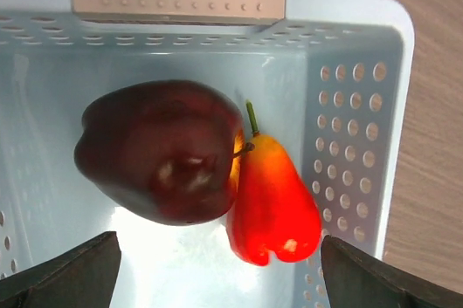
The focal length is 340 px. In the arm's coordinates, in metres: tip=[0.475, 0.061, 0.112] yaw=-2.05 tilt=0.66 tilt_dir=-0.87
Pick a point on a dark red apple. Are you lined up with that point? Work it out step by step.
Dark red apple: at (159, 142)
Spot straight below the gripper: (204, 220)
Offset right in the image ≈ -0.022 m
Offset up in the image ≈ 0.040 m
Image right, in the arm's axes = (cos(yaw), sin(yaw)) = (cos(-2.05), sin(-2.05)) = (-0.461, -0.887)
Image up, in the arm's axes = (-sin(yaw), cos(yaw)) = (0.887, -0.461)
Move = offset right · image right + offset up · image up = -0.022 · (-0.461, -0.887) + 0.040 · (0.887, -0.461) = (0.046, 0.001) m
New position = tip + move = (0.475, 0.061) + (0.046, 0.001) = (0.521, 0.062) m
Distance to move = √(0.046² + 0.001²) = 0.046 m
Lined up (within 0.02 m)? 0.046 ≥ 0.02, so no
